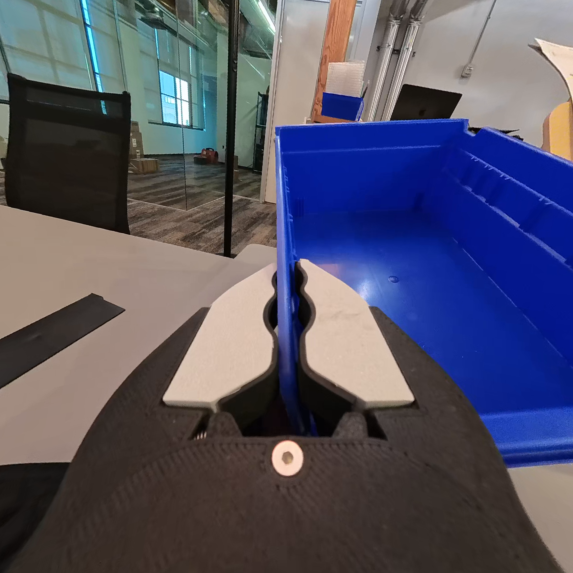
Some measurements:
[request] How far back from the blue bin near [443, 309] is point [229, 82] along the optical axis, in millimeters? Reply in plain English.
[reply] 1119 mm more distance.
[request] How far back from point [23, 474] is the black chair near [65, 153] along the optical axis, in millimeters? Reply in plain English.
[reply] 652 mm more distance.
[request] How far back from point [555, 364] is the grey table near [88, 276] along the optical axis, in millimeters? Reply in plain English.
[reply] 278 mm more distance.
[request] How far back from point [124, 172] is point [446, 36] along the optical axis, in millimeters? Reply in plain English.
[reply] 2379 mm more distance.
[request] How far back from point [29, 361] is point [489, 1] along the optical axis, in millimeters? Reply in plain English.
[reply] 2643 mm more distance.
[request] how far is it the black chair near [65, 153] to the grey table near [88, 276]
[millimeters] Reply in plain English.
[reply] The distance is about 630 mm.
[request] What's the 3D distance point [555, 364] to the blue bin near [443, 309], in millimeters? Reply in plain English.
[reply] approx 75 mm
